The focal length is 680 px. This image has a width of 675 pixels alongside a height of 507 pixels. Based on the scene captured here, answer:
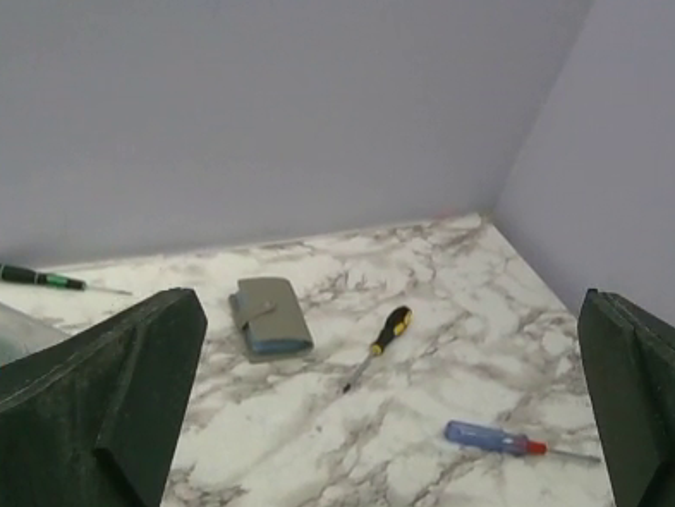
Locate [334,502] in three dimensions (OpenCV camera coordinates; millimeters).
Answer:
(-2, 244, 676)

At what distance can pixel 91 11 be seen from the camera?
63.2 centimetres

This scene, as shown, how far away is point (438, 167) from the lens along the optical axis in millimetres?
1009

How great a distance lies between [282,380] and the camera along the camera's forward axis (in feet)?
2.532

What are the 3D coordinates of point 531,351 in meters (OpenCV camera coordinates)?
(0.267, 0.135, 0.907)

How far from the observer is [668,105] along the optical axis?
0.838 metres

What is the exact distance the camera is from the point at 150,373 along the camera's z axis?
0.129 metres

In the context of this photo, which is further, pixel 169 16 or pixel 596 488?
pixel 596 488

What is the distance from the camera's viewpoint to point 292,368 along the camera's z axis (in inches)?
31.01

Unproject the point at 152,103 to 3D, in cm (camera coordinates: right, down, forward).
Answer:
(-19.2, -15.7, 72.7)

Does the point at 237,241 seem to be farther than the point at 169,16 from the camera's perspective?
Yes

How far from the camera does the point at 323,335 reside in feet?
2.744

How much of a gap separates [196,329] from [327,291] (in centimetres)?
74.6

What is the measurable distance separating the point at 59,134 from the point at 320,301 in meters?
0.359

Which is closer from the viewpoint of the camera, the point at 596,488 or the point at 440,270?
the point at 596,488

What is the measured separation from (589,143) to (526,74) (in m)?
0.139

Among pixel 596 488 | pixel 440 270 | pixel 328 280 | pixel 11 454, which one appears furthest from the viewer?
pixel 440 270

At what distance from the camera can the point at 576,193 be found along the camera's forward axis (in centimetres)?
99.3

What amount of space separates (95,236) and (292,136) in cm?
25.7

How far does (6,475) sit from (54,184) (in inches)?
28.07

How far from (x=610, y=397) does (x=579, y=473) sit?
71.8 cm

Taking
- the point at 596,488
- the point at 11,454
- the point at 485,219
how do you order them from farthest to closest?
the point at 485,219
the point at 596,488
the point at 11,454

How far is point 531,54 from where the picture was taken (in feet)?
3.034
